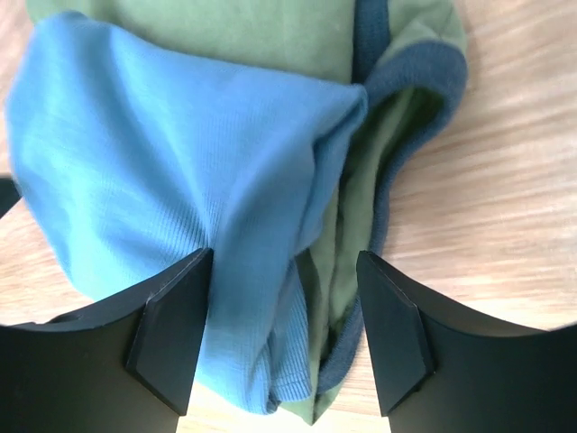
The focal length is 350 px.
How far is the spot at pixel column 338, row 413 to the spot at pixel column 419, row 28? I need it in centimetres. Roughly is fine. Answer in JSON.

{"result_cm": 21}

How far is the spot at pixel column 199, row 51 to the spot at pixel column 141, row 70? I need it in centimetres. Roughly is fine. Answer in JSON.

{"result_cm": 3}

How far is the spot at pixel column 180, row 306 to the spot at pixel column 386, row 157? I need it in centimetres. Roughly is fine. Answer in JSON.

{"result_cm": 10}

